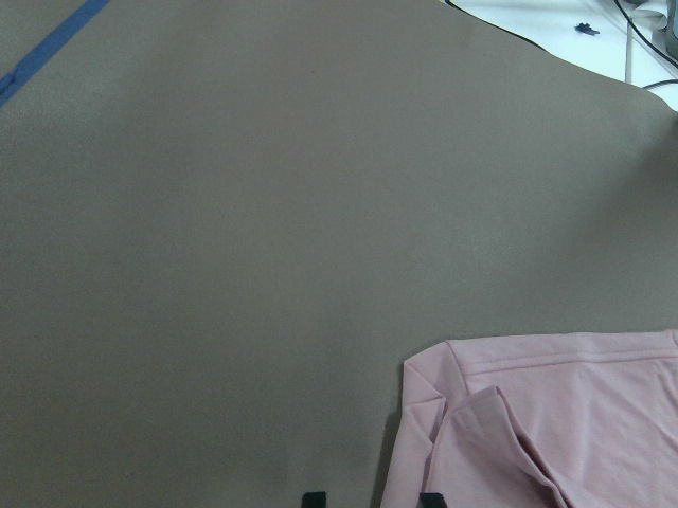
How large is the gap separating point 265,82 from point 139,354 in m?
0.161

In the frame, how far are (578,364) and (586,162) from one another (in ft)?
0.446

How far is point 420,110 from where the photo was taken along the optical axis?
292mm

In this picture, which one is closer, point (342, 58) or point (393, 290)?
point (393, 290)

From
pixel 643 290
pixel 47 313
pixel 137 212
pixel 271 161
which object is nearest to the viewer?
pixel 47 313

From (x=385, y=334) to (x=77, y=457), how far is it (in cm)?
12.8

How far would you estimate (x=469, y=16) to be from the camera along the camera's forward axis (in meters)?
0.346

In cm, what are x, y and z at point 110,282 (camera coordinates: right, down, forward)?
(-9.4, 1.0, 20.2)

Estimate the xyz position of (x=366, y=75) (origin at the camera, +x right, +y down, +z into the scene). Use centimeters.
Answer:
(1.6, -10.8, 29.4)

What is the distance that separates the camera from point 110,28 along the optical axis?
26.2 cm

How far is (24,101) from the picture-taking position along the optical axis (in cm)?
23.0

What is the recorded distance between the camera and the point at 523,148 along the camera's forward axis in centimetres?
29.9

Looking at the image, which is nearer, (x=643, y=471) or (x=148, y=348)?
(x=148, y=348)

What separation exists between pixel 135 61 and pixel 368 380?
200 mm

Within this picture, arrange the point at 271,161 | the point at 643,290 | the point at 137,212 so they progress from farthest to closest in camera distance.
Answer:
the point at 643,290, the point at 271,161, the point at 137,212

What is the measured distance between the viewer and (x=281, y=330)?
8.30 inches

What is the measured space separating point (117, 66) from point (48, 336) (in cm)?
14.3

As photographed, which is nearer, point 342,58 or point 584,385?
point 584,385

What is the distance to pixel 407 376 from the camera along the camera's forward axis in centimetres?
21.4

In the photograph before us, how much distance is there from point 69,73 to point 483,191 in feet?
0.732

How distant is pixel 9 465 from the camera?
0.166m

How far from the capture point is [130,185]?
22.4 cm

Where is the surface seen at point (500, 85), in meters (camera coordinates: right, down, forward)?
(0.105, -0.112, 0.320)
